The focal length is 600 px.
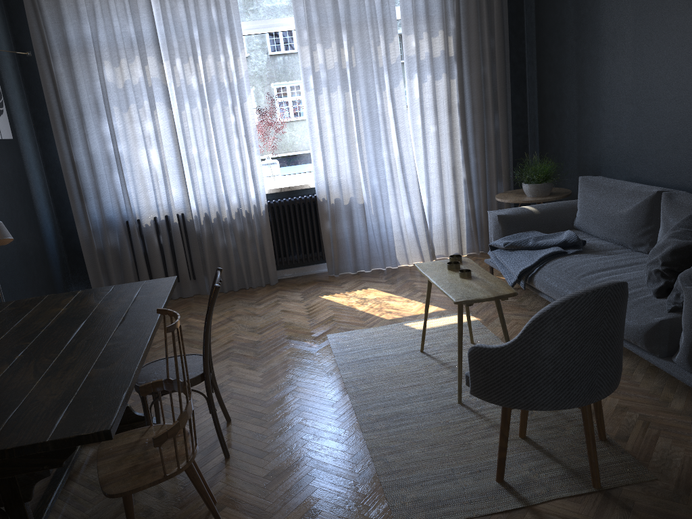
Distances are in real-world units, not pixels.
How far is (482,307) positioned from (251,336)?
1.64 m

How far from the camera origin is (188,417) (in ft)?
6.69

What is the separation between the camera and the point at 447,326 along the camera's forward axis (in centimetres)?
394

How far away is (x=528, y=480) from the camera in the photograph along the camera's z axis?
232 cm

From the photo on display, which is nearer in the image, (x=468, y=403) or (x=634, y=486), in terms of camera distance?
(x=634, y=486)

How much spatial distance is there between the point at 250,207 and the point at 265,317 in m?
1.10

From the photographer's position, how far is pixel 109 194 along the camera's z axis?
4994 mm

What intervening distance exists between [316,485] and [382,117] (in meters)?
3.50

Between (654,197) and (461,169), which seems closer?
(654,197)

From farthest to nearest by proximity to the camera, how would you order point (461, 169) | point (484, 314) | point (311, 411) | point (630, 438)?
point (461, 169) > point (484, 314) > point (311, 411) > point (630, 438)

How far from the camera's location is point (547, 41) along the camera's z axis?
16.5 feet

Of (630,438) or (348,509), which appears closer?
(348,509)

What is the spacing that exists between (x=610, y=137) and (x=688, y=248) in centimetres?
185

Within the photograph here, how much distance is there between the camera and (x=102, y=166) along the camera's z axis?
16.2 feet

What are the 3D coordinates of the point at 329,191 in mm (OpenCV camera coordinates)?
(-144, -675, 5217)

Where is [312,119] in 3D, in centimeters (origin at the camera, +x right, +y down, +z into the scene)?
(-28, -126, 508)

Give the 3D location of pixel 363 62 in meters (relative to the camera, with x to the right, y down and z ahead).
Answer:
(0.15, -1.73, 5.02)

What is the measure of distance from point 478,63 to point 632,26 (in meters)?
1.44

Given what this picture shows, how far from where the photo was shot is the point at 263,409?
10.3 feet

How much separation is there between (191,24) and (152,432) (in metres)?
3.57

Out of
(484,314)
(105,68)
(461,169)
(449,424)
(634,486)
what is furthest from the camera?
(461,169)

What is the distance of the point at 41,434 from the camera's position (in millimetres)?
1607

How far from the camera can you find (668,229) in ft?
10.7
